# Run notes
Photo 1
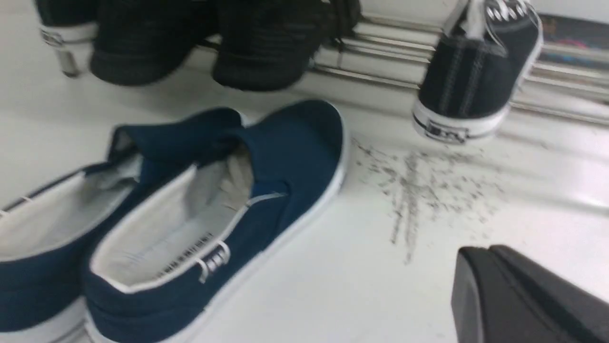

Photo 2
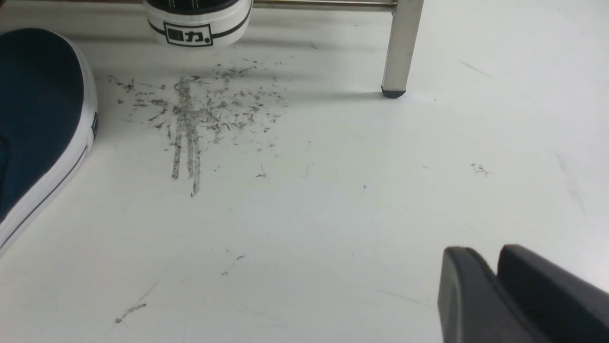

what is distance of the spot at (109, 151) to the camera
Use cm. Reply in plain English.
The depth of the spot at (109, 151) is 32.2 centimetres.
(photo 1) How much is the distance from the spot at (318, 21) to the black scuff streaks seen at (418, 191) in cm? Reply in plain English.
The spot at (318, 21) and the black scuff streaks seen at (418, 191) are 18.9 centimetres apart.
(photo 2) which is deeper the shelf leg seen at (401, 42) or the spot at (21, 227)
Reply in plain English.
In terms of distance to the camera, between the shelf leg seen at (401, 42) and the spot at (21, 227) the larger belongs to the shelf leg seen at (401, 42).
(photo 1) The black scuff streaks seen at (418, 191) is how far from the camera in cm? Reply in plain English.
The range from the camera to the black scuff streaks seen at (418, 191) is 39.8 centimetres.
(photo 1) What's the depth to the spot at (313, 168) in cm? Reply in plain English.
The z-distance from the camera to the spot at (313, 168) is 34.7 centimetres.
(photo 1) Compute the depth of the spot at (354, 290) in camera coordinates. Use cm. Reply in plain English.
Seen from the camera, the spot at (354, 290) lies at a depth of 31.2 centimetres.
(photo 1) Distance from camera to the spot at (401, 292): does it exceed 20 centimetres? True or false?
true
